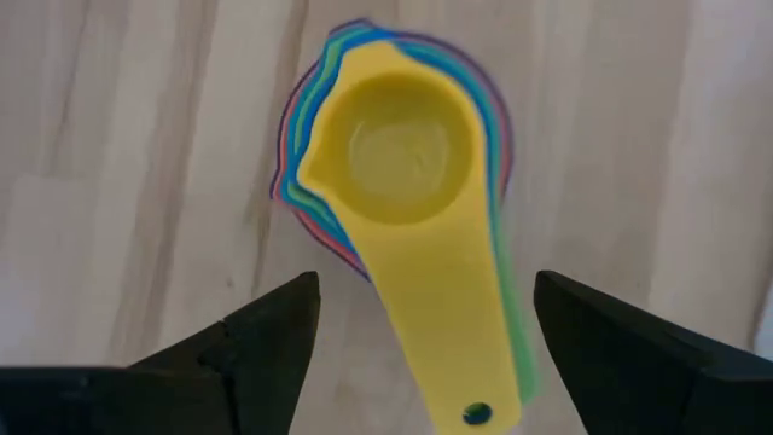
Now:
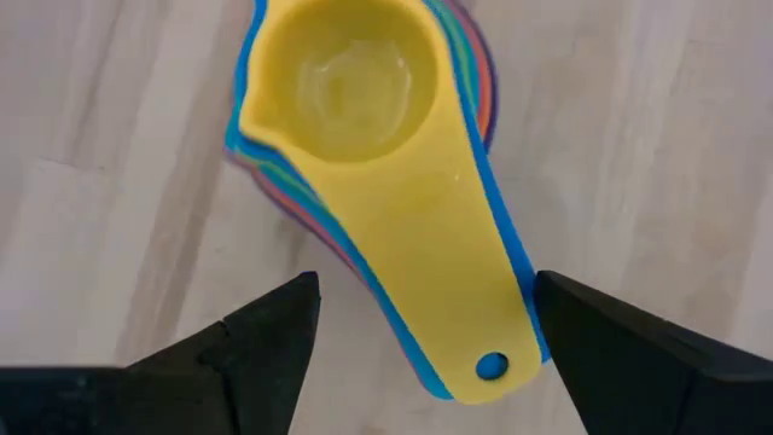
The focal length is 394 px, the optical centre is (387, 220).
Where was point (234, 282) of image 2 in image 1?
[212, 266]
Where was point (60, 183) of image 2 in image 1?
[44, 192]
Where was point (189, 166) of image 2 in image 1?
[160, 165]
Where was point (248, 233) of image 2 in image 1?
[220, 221]
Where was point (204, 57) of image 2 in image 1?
[165, 64]
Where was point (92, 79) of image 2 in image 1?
[64, 94]
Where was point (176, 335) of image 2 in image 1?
[163, 320]
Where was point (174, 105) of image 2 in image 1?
[142, 111]
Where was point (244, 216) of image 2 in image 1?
[215, 206]
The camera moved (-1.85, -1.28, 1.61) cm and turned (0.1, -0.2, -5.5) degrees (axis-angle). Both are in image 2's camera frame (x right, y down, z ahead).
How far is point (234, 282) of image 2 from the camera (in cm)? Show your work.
Match in image 1: (212, 266)
Lens distortion: small
Corrected for the turn = (212, 266) rotated by (-0.1, 0.2, 5.5) degrees = (210, 250)
Parallax in y = 250 − 282 = -32 px
Pixels from centre = 250 − 220 = 30 px
Depth = (focal length × move down − pixels from centre × move ahead) ÷ parallax = (394 × (-1.28) − 30 × 1.61) ÷ (-32) = (-504.32 − 48.3) ÷ (-32) = -552.62 ÷ (-32) = 17.3 cm
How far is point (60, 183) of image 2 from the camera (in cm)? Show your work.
Match in image 1: (44, 192)
Lens distortion: small
Corrected for the turn = (44, 192) rotated by (-0.1, 0.2, 5.5) degrees = (51, 160)
Parallax in y = 160 − 183 = -23 px
Pixels from centre = 160 − 220 = -60 px
Depth = (focal length × move down − pixels from centre × move ahead) ÷ parallax = (394 × (-1.28) − (-60) × 1.61) ÷ (-23) = (-504.32 − (-96.6)) ÷ (-23) = -407.72 ÷ (-23) = 17.7 cm
